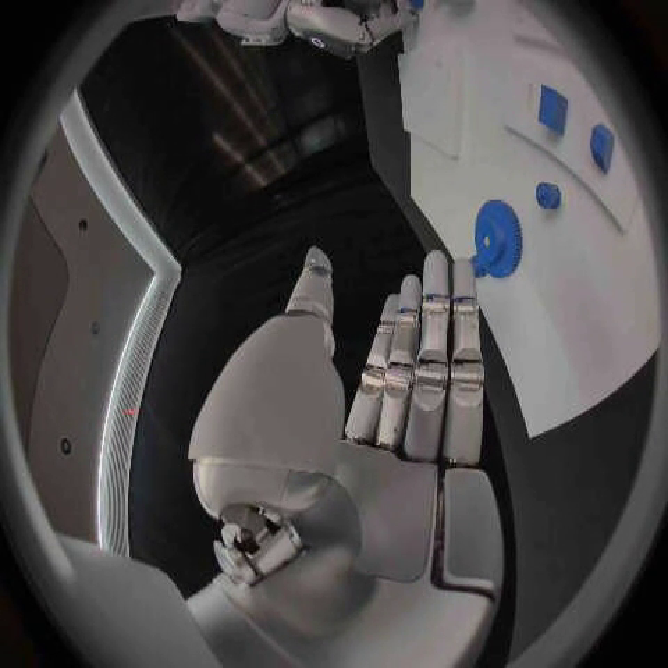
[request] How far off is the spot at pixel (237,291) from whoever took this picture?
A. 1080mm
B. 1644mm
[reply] A
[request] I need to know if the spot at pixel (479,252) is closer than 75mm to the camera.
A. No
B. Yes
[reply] A
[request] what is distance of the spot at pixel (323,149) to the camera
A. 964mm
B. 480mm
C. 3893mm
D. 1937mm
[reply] A
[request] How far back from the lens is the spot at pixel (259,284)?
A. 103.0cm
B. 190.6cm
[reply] A
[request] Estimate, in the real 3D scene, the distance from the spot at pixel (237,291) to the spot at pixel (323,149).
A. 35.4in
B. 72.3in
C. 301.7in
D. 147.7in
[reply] A
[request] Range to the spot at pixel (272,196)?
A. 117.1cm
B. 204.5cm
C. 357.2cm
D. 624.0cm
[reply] A
